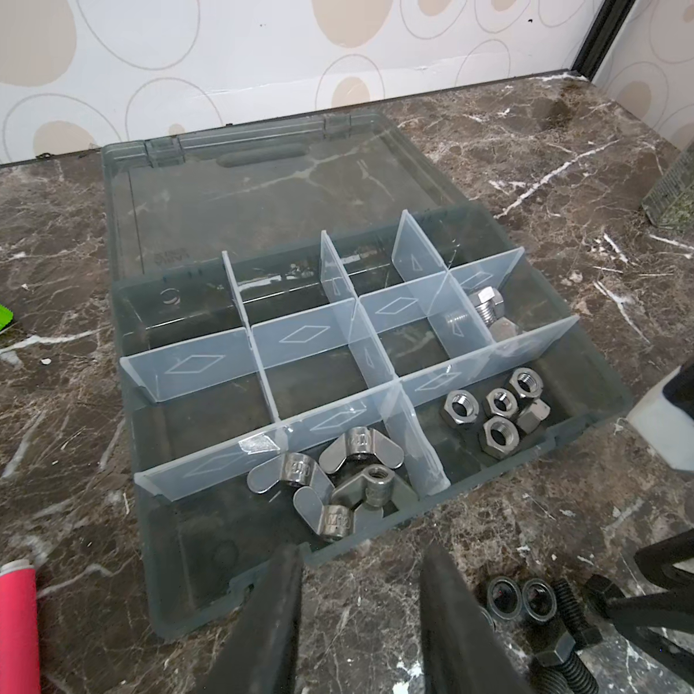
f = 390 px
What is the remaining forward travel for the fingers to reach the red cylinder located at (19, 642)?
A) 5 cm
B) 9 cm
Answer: A
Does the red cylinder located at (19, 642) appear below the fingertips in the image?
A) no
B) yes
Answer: B
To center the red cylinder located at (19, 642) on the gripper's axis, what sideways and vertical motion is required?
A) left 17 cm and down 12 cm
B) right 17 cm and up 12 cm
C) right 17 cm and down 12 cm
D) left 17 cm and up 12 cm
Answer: A
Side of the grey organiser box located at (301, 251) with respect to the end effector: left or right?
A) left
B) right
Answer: A
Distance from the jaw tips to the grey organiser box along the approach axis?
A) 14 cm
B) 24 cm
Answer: B
